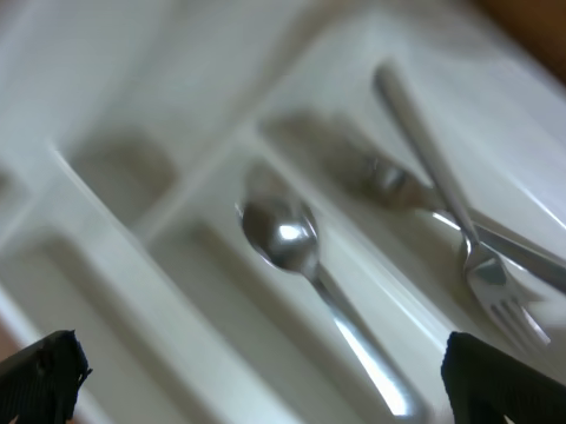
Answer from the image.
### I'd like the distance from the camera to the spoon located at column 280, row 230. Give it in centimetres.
As far as I can tell, the spoon located at column 280, row 230 is 23.6 cm from the camera.

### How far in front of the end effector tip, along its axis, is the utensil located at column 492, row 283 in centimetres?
The fingertips would draw even with the utensil located at column 492, row 283 after a forward move of 11.5 cm.

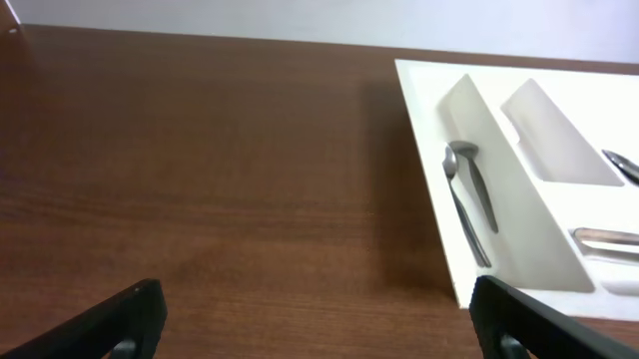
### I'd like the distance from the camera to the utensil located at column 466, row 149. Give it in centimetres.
As far as I can tell, the utensil located at column 466, row 149 is 36.0 cm from the camera.

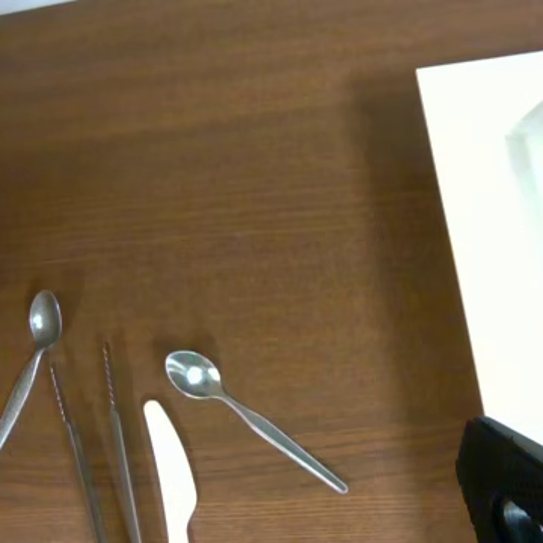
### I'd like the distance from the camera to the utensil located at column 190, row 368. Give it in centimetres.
As far as I can tell, the utensil located at column 190, row 368 is 33.1 cm from the camera.

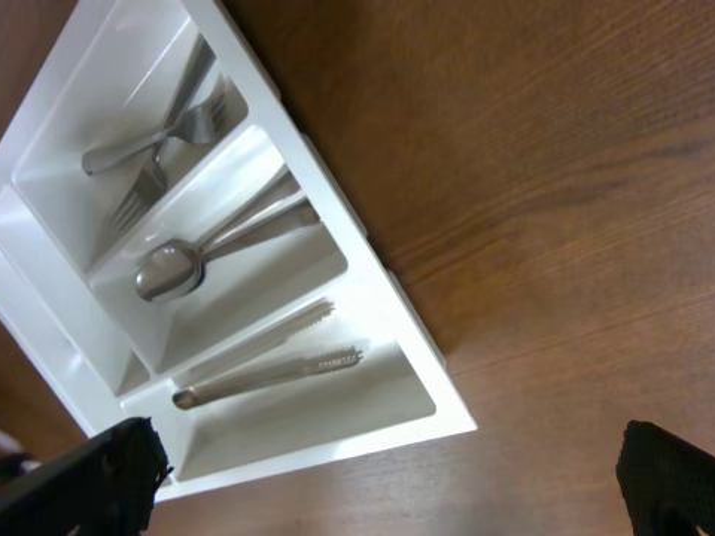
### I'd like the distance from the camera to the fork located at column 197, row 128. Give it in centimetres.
As far as I can tell, the fork located at column 197, row 128 is 33.2 cm from the camera.

